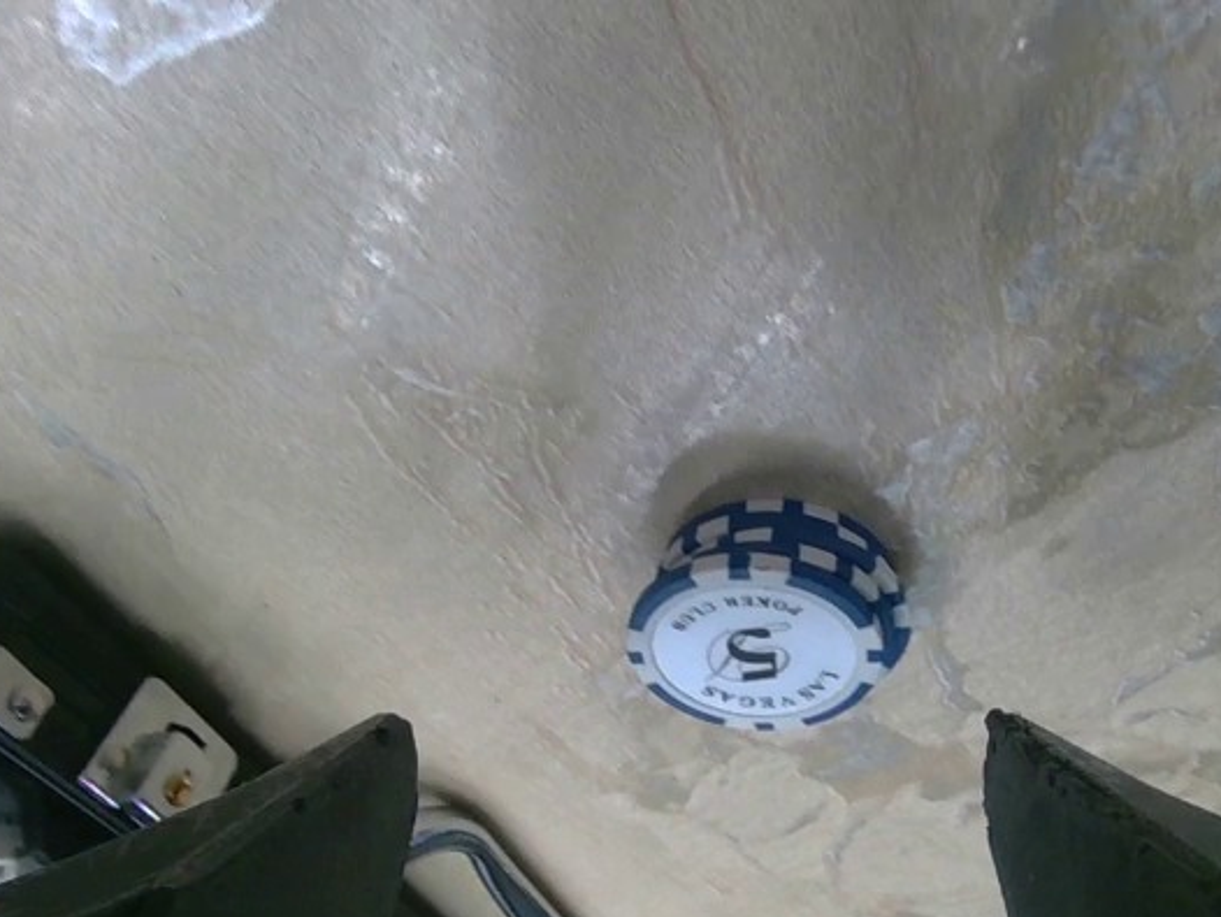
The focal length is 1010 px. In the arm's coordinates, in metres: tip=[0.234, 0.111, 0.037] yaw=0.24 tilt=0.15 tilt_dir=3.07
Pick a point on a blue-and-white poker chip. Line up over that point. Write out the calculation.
Blue-and-white poker chip: pixel (769, 632)
Where the gripper would land: (712, 669)
Offset right in the image ≈ 0.008 m
Offset up in the image ≈ 0.009 m
Image right, in the arm's axes = (cos(yaw), sin(yaw)) = (cos(0.24), sin(0.24)) = (0.971, 0.238)
Image up, in the arm's axes = (-sin(yaw), cos(yaw)) = (-0.238, 0.971)
Move = offset right × image right + offset up × image up = 0.008 × (0.971, 0.238) + 0.009 × (-0.238, 0.971) = (0.006, 0.011) m
New position = tip + move = (0.234, 0.111) + (0.006, 0.011) = (0.240, 0.122) m
Length of the move = √(0.006² + 0.011²) = 0.013 m
Lined up before the move (within 0.02 m)? 0.013 < 0.02, so yes
